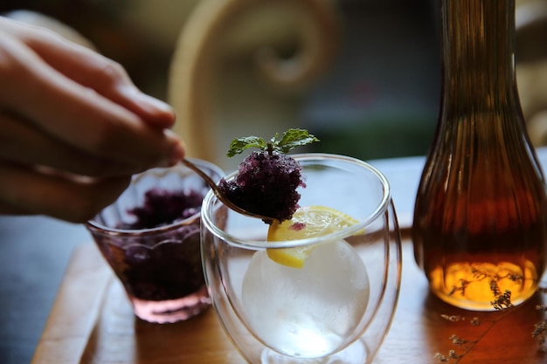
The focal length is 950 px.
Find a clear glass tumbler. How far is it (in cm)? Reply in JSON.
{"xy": [158, 245], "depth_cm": 48.5}
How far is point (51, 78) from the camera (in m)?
0.372
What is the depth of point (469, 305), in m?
0.471
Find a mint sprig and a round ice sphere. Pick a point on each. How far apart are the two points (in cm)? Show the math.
Mint sprig: at (273, 142), depth ≈ 43.3 cm
Round ice sphere: at (307, 300), depth ≈ 42.1 cm
Difference across the image ≈ 7.2 cm
Depth difference = 43.3 − 42.1 = 1.2 cm
Total distance = √(difference across the image² + depth difference²) = √(7.2² + 1.2²) = 7.3 cm
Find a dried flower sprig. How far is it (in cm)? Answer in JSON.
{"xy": [476, 321], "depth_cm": 45.1}
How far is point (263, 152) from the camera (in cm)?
42.9
